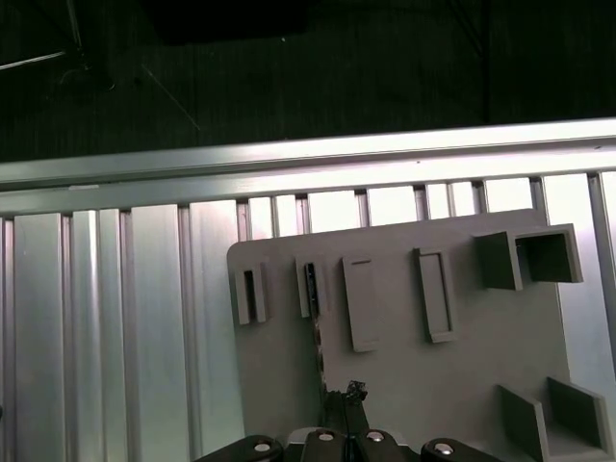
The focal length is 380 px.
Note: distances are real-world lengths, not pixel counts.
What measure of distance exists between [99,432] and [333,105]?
1.032m

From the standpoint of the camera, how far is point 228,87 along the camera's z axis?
3.697 feet

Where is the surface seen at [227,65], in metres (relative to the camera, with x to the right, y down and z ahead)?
(-0.240, -0.505, 1.132)

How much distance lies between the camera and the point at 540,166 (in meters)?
0.257

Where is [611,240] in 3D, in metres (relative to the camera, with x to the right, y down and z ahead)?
(0.203, 0.004, 0.252)

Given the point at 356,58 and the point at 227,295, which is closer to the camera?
the point at 227,295

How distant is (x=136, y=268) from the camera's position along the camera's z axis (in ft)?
0.818

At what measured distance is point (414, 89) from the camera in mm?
1117

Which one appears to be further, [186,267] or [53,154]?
[53,154]

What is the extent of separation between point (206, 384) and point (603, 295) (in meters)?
0.268

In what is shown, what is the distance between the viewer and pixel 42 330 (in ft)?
0.804

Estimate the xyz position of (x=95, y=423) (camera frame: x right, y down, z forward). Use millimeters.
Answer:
(-136, 121, 242)

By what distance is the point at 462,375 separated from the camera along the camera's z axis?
0.785 feet

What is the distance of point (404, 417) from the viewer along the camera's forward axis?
238 mm

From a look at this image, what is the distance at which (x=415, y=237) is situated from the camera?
0.807ft

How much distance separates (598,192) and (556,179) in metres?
0.030

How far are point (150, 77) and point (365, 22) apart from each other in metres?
0.667

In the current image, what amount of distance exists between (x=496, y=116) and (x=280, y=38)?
67.9cm

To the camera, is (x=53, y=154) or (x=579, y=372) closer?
(x=579, y=372)

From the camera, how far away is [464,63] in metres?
1.122

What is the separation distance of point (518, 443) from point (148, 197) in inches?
10.90
